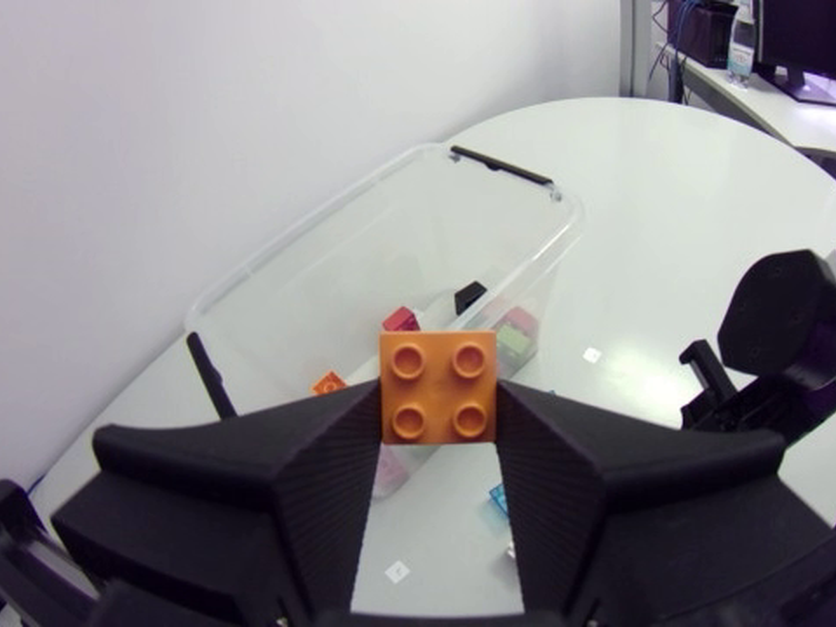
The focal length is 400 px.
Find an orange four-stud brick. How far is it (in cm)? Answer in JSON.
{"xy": [439, 387], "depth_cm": 10.5}
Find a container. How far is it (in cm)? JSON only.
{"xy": [420, 201], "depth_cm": 39.0}
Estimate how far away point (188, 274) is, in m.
0.50
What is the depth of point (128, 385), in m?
0.47
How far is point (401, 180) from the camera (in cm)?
36.7
